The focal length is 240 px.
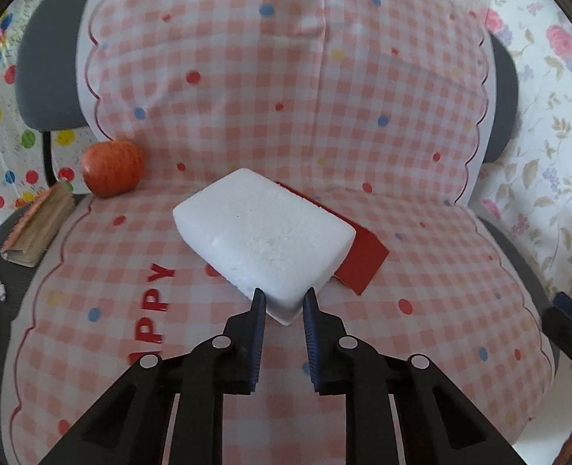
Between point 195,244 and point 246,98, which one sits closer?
point 195,244

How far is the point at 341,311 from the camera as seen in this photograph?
153 mm

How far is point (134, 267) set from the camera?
6.30 inches

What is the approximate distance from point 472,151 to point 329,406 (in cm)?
40.2

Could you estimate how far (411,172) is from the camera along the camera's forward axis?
12.20 inches

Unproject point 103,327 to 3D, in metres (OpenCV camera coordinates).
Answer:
(-0.124, 0.064, 0.119)

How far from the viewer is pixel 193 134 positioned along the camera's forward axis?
0.24m

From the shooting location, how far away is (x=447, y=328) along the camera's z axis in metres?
0.16

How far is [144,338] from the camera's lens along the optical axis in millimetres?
120

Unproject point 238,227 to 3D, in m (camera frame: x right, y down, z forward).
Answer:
(-0.027, -0.003, 0.134)

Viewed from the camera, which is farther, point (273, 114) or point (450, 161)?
point (450, 161)

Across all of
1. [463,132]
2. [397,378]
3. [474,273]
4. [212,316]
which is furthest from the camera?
[463,132]

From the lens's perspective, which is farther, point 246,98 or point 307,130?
point 307,130

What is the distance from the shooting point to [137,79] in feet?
0.59

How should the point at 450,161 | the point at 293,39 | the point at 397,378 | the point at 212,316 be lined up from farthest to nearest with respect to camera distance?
1. the point at 450,161
2. the point at 293,39
3. the point at 212,316
4. the point at 397,378

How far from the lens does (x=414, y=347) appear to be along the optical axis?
0.14m

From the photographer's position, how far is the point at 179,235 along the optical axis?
188 mm

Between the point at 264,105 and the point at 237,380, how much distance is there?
244 millimetres

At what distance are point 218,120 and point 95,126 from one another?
16.9cm

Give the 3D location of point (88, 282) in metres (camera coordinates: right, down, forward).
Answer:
(-0.159, 0.039, 0.141)

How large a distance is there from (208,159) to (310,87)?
0.459ft

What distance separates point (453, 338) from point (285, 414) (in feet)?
0.50

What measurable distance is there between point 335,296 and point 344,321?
2.0 cm
